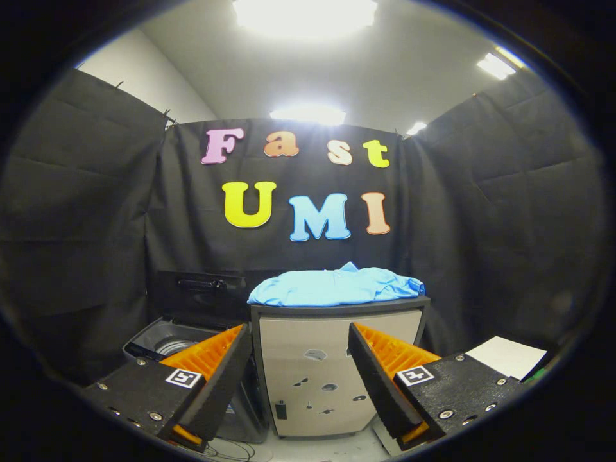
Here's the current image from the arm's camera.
**Under 0.3 m from the camera, the blue clothes located at (335, 287)?**
No

**Give me the range from the camera to the pale cabinet located at (335, 372). Measure in metres.**
About 0.397 m

**What is the distance between the camera and the washing machine located at (179, 341) in metres?**
About 0.560 m

**how far past the spot at pixel (417, 324) is the spot at pixel (196, 136), depth-wise
Measure in metres.**
About 0.788 m

**Distance from the blue clothes located at (335, 287) to the pale cabinet located at (335, 372) in metres?**
About 0.254 m

**Find the distance between the spot at pixel (203, 251) and the camera. Measure in metres.**
About 1.087 m

